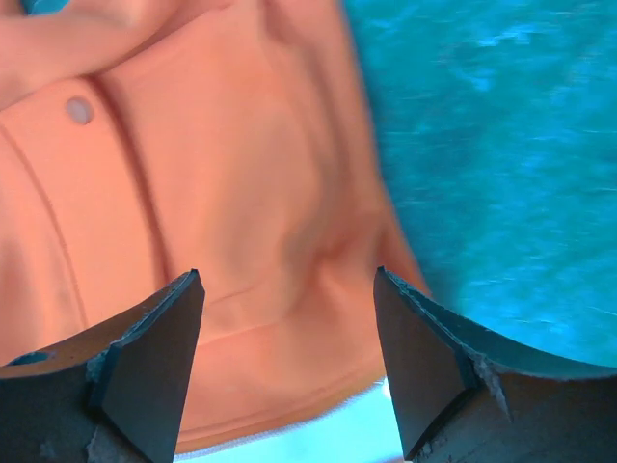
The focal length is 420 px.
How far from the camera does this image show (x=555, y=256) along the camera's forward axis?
0.192 meters

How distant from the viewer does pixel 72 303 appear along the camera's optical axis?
25.2 cm

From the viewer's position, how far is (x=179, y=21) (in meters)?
0.216

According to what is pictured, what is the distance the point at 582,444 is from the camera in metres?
0.050

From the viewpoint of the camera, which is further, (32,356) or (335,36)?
(335,36)

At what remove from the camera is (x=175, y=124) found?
22.6 centimetres

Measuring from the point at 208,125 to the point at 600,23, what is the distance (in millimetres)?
185

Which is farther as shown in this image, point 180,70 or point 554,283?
point 180,70

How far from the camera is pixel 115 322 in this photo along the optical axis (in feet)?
0.314

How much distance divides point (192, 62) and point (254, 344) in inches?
6.13

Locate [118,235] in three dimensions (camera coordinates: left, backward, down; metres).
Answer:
(0.112, -0.239, 0.003)

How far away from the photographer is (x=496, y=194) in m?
0.196

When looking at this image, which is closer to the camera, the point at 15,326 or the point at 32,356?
the point at 32,356

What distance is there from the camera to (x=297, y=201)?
0.681ft

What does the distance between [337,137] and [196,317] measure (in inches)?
4.25

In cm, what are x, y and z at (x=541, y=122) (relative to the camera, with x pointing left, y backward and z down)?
(-10.4, -19.0, -4.8)

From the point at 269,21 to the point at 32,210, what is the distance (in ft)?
0.599

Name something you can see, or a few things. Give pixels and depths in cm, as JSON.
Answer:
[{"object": "round snap", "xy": [79, 109], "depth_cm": 22.5}]
